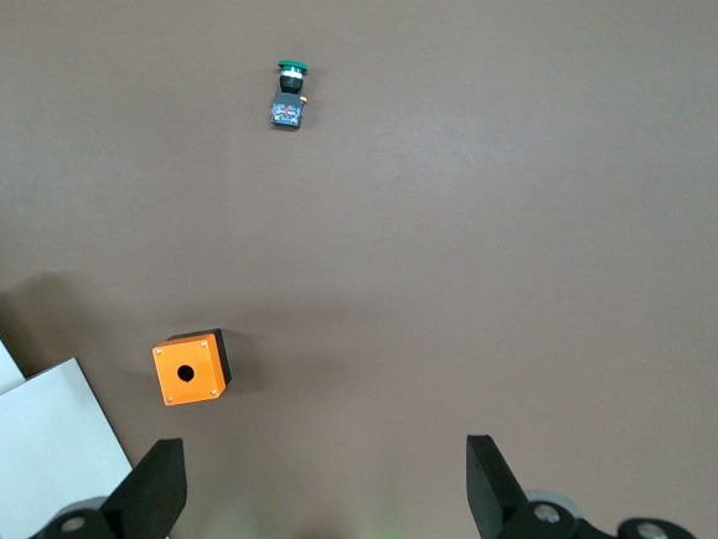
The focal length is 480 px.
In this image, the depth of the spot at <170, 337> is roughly 0.67 metres.
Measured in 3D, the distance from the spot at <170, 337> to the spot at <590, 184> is 0.61 metres.
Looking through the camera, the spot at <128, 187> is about 0.64 metres away.
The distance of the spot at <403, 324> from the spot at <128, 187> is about 0.42 metres.
